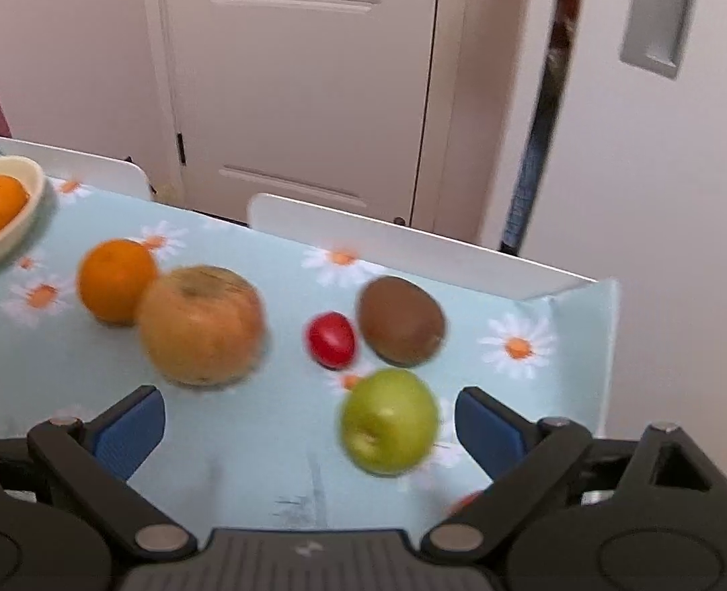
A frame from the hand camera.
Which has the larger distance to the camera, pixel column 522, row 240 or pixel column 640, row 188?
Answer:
Pixel column 522, row 240, I'd say.
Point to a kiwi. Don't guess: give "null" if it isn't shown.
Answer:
column 400, row 320
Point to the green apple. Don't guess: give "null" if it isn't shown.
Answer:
column 390, row 421
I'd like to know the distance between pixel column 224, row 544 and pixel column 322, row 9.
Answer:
Just about 1.229 m.
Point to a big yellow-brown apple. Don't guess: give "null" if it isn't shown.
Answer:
column 202, row 325
